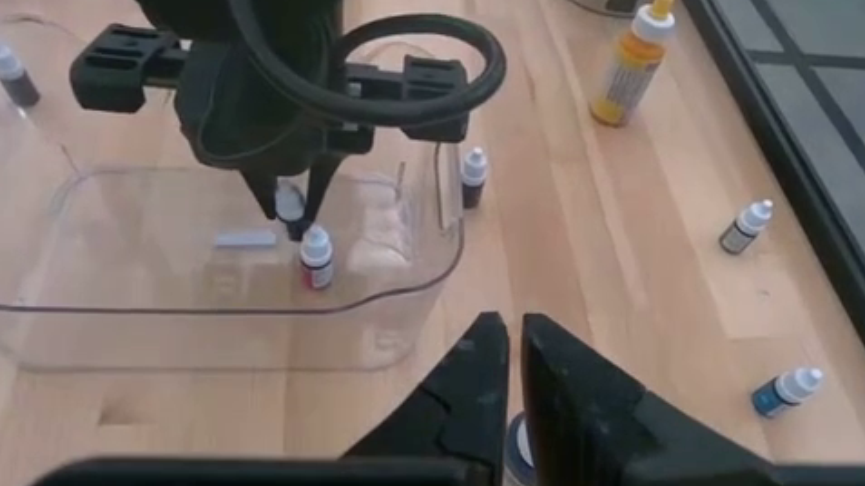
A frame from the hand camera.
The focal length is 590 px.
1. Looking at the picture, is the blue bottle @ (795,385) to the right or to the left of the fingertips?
right
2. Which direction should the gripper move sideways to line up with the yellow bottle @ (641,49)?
right
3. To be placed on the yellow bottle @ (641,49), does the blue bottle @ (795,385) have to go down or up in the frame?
up
